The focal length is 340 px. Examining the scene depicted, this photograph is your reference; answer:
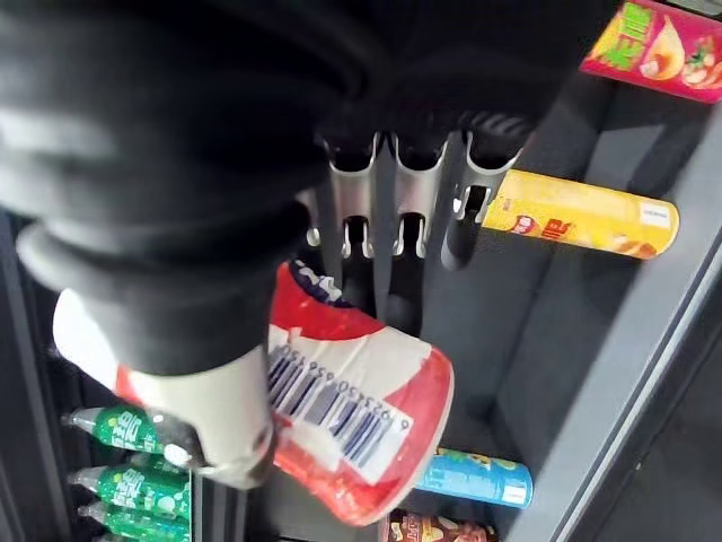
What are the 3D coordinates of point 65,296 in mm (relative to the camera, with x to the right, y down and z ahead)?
(-87, 4, 103)

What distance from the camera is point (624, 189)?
0.400m

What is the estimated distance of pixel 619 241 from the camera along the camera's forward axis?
336 mm

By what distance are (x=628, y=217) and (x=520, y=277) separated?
0.232 metres

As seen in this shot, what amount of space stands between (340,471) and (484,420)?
2.208ft

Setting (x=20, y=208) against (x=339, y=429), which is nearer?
(x=20, y=208)

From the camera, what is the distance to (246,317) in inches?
2.53

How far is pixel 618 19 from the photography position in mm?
290

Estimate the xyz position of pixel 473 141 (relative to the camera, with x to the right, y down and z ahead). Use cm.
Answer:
(3.5, -4.2, 9.9)

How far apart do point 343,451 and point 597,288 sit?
0.459 meters

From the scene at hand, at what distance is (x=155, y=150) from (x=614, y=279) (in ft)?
1.615

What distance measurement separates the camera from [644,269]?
366 mm

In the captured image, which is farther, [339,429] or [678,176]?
[678,176]

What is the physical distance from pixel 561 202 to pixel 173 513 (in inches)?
27.30

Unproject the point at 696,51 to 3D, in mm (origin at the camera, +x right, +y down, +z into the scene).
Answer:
(307, -208, 290)

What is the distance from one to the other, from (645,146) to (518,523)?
546mm

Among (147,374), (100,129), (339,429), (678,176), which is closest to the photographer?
(100,129)

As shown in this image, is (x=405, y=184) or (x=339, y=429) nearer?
(x=339, y=429)

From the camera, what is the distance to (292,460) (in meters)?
0.089

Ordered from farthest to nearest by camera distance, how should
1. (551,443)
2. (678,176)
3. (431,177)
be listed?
(551,443), (678,176), (431,177)

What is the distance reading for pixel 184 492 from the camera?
0.540 metres

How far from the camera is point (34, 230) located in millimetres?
51

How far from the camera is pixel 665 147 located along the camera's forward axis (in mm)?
356
